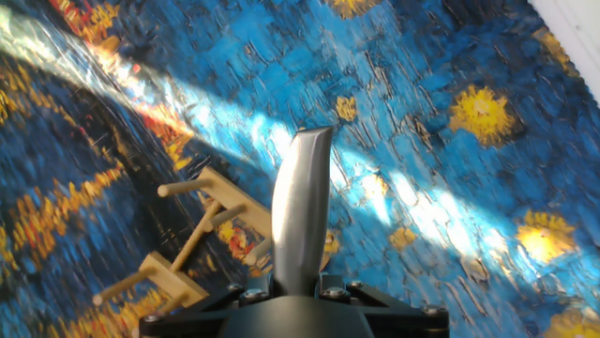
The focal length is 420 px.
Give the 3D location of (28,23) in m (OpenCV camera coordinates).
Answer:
(-0.309, -0.159, 0.478)

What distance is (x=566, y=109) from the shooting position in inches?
14.77

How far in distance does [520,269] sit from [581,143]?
0.410ft

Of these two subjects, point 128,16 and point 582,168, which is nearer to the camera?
point 582,168

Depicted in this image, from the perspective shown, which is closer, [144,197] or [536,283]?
[536,283]

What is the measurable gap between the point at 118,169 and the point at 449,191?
1.136 ft

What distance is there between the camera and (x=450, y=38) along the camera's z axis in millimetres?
390

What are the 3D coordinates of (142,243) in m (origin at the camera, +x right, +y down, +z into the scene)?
(-0.176, 0.086, 0.464)

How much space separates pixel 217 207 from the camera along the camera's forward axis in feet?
1.44

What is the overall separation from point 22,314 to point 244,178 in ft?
1.05

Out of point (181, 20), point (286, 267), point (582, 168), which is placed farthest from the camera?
point (181, 20)

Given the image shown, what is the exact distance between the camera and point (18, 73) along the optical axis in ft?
1.59

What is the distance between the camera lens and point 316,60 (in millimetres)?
416

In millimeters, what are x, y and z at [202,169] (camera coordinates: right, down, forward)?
(-106, 5, 446)

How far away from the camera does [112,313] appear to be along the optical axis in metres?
0.48

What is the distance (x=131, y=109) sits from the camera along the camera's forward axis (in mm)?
459

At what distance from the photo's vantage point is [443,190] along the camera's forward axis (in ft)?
1.31

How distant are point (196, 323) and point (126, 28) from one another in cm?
42.1

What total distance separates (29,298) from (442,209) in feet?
1.56

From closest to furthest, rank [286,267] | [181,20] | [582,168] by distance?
[286,267] < [582,168] < [181,20]

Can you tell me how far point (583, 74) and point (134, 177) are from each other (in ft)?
1.46

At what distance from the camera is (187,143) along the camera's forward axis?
44.8 cm
